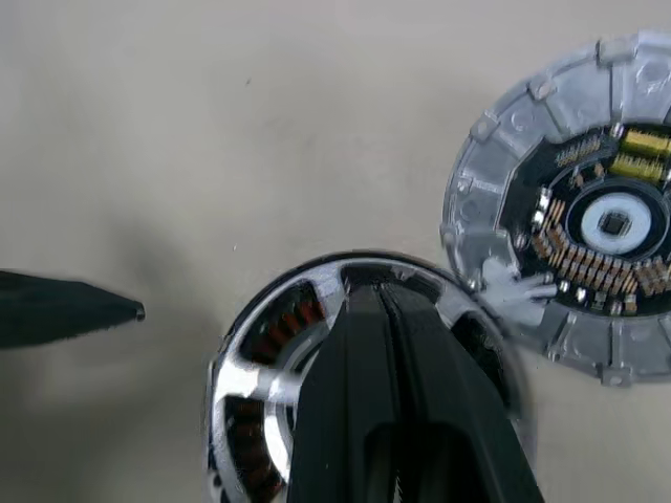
Input: Does the surface at (629, 357) or the surface at (155, 241) sit farther from the camera? Reply in plain English.
Output: Comparing the surface at (629, 357) with the surface at (155, 241), the object at greater depth is the surface at (155, 241).
Input: The surface at (512, 314) closer than 9 cm to the lens? Return a boolean.
Output: false
Input: Pick the farther one: the surface at (582, 281) or the surface at (446, 352). Reply in plain English.
Output: Seen from the camera, of the surface at (582, 281) and the surface at (446, 352) the further one is the surface at (582, 281).
Input: What's the distance to the surface at (610, 105) from the camera position? Reply in plain English.
Output: Seen from the camera, the surface at (610, 105) lies at a depth of 10.2 cm.
Input: How far from the camera would you say the surface at (420, 275) is? Reply in plain English.
Output: The estimated depth of the surface at (420, 275) from the camera is 13.7 cm.
Input: Checking: how far is the surface at (610, 105) from the surface at (155, 241)? Reply in plain English.
Output: The direct distance between the surface at (610, 105) and the surface at (155, 241) works out to 15.6 cm.
